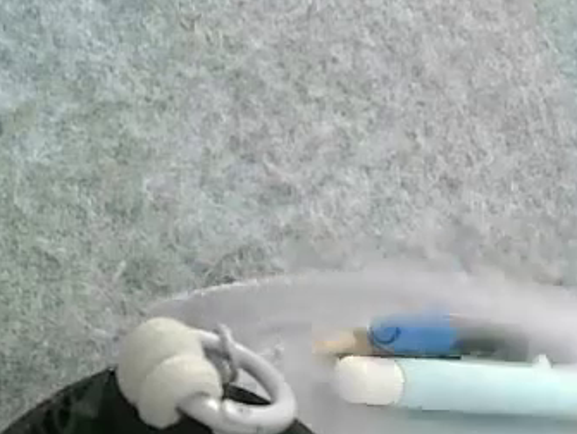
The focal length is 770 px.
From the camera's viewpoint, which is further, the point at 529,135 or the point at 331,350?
the point at 529,135

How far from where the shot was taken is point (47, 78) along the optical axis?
0.238m

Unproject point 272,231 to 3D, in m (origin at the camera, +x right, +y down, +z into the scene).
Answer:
(-0.005, 0.005, 0.257)

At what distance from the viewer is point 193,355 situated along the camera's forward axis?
117mm

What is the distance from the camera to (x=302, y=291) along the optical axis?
25.2 cm

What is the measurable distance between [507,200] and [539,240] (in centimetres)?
2.1

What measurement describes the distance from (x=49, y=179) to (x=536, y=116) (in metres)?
0.225

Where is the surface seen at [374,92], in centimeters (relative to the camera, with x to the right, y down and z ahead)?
(3.3, -4.8, 30.9)

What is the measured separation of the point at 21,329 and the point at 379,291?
0.122 metres

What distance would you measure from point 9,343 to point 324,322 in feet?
0.322

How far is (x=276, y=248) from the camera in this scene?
0.255 meters

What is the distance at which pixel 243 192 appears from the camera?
257mm

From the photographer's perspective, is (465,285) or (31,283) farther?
(465,285)

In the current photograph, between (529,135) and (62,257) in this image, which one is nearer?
(62,257)

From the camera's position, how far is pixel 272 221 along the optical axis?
0.849 ft

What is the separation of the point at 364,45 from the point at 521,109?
8.3cm

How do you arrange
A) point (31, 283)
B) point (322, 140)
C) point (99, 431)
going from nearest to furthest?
point (99, 431)
point (31, 283)
point (322, 140)

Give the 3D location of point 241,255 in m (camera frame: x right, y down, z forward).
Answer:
(-0.015, 0.012, 0.247)

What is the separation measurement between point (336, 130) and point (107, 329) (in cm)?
11.9

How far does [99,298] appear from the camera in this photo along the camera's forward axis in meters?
0.218

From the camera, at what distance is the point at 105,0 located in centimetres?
26.1

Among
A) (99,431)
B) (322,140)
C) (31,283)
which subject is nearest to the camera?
(99,431)

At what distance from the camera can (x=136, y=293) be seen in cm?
22.5
